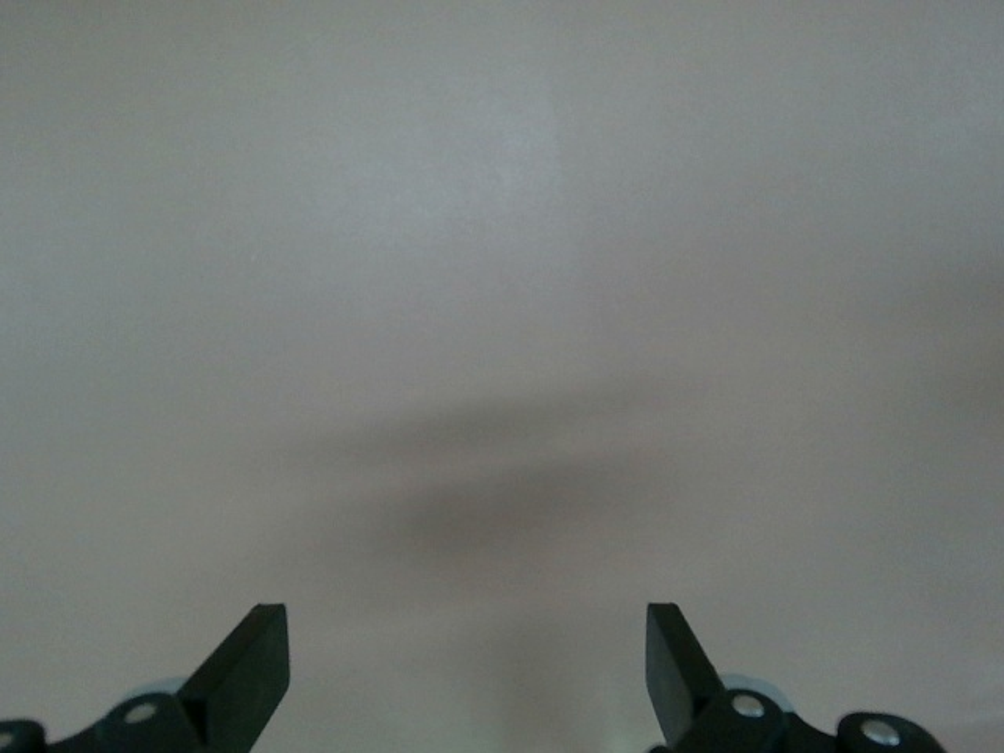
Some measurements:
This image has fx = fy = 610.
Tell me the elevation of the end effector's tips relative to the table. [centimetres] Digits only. 37.8
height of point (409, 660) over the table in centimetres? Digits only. 0.0
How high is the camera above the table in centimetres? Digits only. 52.7
